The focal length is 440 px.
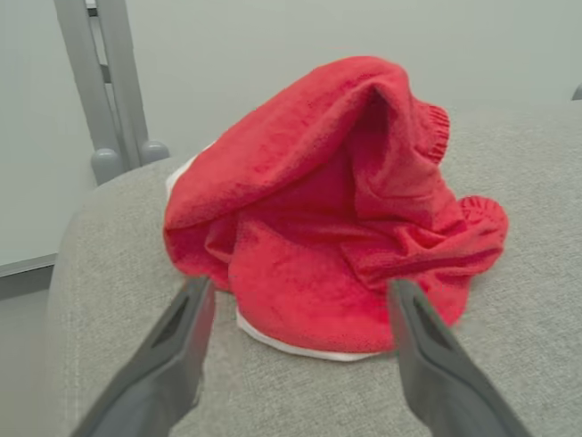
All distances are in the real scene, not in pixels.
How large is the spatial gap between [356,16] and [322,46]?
0.07 metres

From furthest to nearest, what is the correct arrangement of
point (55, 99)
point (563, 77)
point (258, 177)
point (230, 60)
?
point (563, 77), point (230, 60), point (55, 99), point (258, 177)

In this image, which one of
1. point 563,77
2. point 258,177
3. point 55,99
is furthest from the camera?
point 563,77

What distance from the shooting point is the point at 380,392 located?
18.4cm

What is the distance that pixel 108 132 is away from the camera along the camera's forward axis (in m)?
0.62

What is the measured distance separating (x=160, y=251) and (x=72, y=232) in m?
0.11

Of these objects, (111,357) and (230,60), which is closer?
(111,357)

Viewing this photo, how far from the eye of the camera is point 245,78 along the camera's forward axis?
66.4 cm

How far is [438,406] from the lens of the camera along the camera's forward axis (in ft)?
0.25

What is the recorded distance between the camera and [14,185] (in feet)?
1.98

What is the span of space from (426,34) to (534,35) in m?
0.26

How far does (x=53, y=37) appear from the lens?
0.54 metres

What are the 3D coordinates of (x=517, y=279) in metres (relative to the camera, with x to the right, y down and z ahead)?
(0.126, 0.034, 0.241)

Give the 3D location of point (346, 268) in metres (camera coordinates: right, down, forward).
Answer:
(0.028, 0.026, 0.217)

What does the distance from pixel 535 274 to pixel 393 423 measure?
131 mm

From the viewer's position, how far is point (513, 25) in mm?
815

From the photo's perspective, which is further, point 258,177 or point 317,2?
point 317,2

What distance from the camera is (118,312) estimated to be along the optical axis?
0.24 meters

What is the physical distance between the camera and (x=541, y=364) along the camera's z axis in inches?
7.72

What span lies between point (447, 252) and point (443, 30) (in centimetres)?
67.2

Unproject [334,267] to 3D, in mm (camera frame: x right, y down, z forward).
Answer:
(22, 25, 216)

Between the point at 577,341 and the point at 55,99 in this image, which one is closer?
the point at 577,341

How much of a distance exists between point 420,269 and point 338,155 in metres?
0.07
